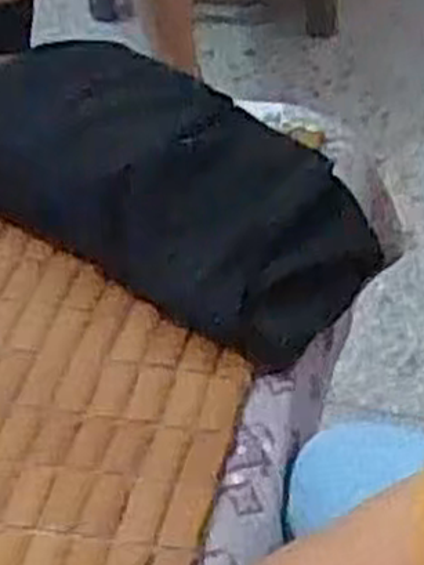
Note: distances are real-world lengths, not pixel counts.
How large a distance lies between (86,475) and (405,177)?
1.09 meters

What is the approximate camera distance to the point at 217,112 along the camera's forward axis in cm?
73.9

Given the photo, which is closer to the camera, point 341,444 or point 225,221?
point 341,444

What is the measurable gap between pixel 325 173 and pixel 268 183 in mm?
47

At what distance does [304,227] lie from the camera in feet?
2.34

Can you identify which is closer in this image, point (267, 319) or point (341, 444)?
point (341, 444)

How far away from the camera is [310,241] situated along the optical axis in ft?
2.33

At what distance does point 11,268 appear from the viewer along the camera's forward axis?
715 mm

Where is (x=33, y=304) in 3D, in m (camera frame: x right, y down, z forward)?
(-0.111, 0.014, 0.684)

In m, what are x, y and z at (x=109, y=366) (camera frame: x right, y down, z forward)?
(-0.060, 0.050, 0.644)

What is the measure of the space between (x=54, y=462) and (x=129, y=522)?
6.1 cm

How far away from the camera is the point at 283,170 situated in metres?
0.72

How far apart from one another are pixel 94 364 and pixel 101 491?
98mm

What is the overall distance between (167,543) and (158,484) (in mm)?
40

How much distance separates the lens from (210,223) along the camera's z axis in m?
0.68

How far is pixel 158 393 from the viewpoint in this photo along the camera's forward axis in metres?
0.62

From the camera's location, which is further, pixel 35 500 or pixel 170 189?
pixel 170 189

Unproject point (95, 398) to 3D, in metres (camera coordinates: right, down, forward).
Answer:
(-0.067, 0.067, 0.626)

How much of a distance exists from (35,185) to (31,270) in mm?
70

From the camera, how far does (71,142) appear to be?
72.5cm

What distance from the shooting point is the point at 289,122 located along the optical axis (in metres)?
0.80
